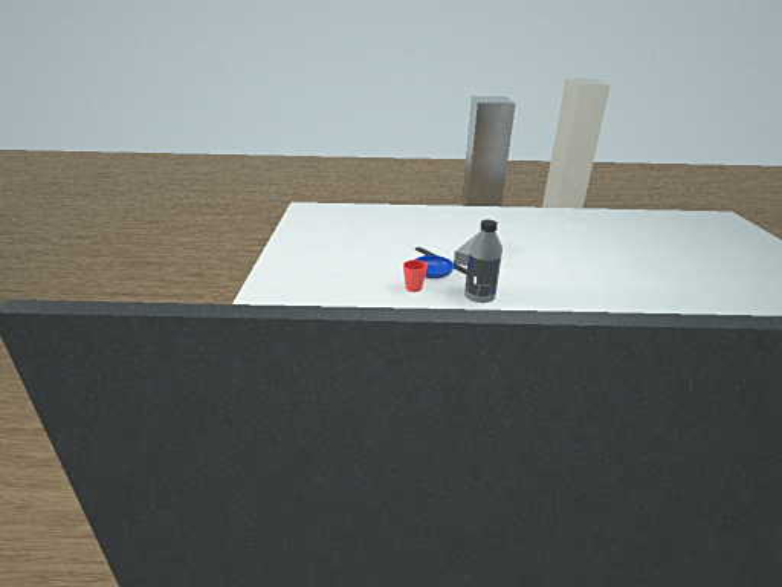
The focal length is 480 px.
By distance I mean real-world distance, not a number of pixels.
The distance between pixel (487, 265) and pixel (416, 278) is 0.140 m.
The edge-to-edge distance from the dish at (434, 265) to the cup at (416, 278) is 0.018 m.
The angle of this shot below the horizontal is 30 deg.
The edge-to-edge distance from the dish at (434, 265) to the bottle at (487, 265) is 0.052 m.
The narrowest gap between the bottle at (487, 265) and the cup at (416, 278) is 0.077 m.
